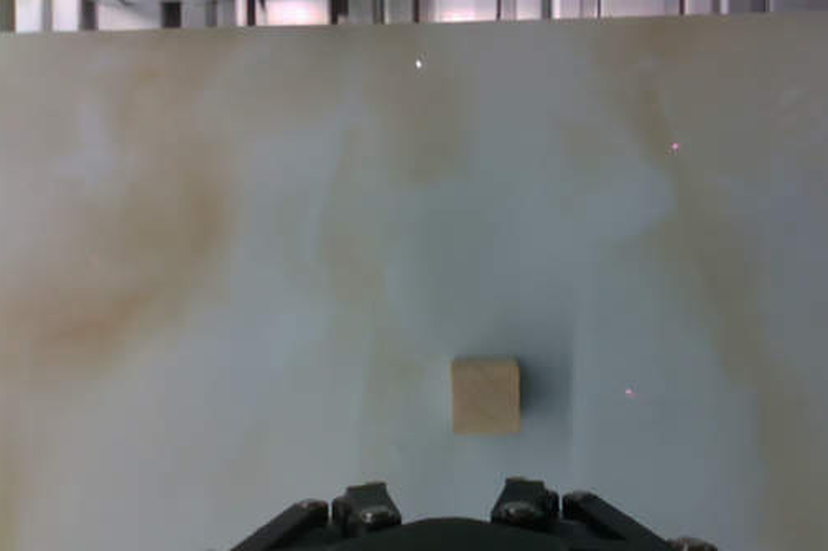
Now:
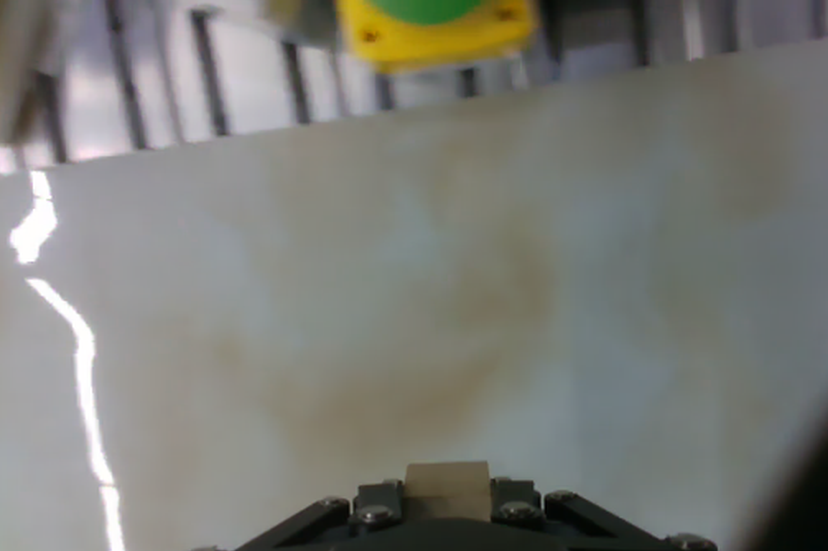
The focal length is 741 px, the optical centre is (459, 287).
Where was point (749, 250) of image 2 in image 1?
[418, 210]
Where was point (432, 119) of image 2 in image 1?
[126, 41]
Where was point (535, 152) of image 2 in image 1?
[223, 87]
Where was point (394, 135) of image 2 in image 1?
[87, 52]
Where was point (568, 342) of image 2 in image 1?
[235, 279]
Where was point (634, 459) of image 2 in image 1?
[288, 407]
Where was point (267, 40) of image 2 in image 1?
out of view
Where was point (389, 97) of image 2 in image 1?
[88, 16]
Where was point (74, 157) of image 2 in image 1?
out of view
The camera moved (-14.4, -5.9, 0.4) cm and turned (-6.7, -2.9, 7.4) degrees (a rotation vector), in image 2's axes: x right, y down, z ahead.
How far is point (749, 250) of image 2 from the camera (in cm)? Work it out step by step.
Match in image 1: (418, 210)
Lens distortion: small
Corrected for the turn = (418, 210) rotated by (6.7, 2.9, -7.4) degrees = (440, 125)
Parallax in x = 440 - 749 = -309 px
Pixels from centre = 440 - 459 = -19 px
Depth = (focal length · move right - pixels from centre · move ahead) / parallax = (741 · (-14.4) - (-19) · 0.4) / (-309) = (-10670.4 - (-7.6)) / (-309) = -10662.8 / (-309) = 34.5 cm
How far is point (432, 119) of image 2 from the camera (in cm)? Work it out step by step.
Match in image 1: (126, 41)
Lens distortion: small
Corrected for the turn = (126, 41) rotated by (6.7, 2.9, -7.4) degrees = (122, -8)
Parallax in x = 122 - 432 = -310 px
Pixels from centre = 122 - 459 = -337 px
Depth = (focal length · move right - pixels from centre · move ahead) / parallax = (741 · (-14.4) - (-337) · 0.4) / (-310) = (-10670.4 - (-134.8)) / (-310) = -10535.6 / (-310) = 34.0 cm
